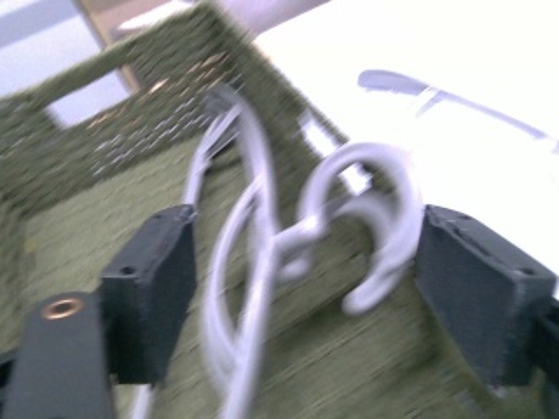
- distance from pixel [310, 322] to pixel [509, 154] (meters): 0.211
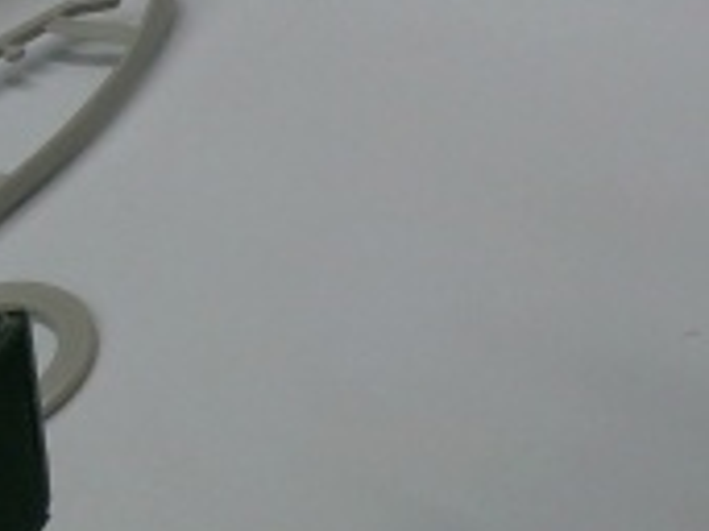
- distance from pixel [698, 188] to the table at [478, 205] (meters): 0.072
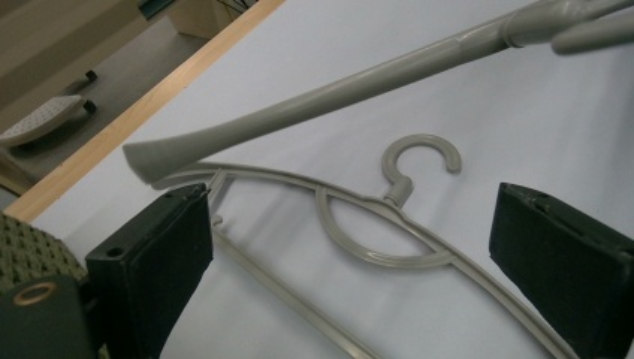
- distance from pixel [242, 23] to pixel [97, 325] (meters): 0.569
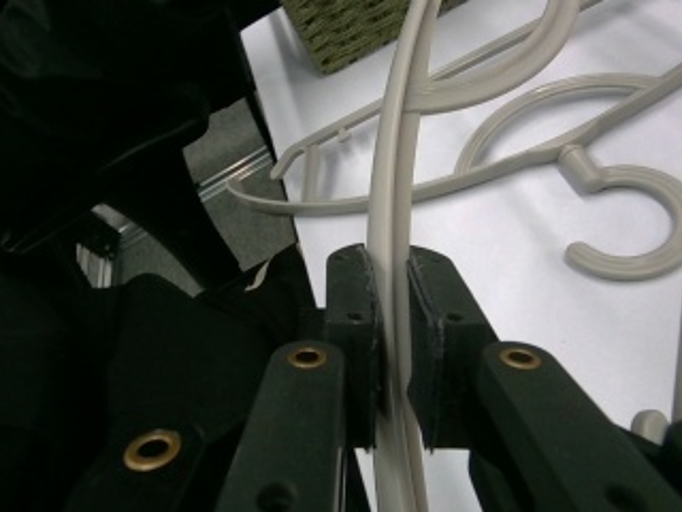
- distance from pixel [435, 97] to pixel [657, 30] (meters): 0.266
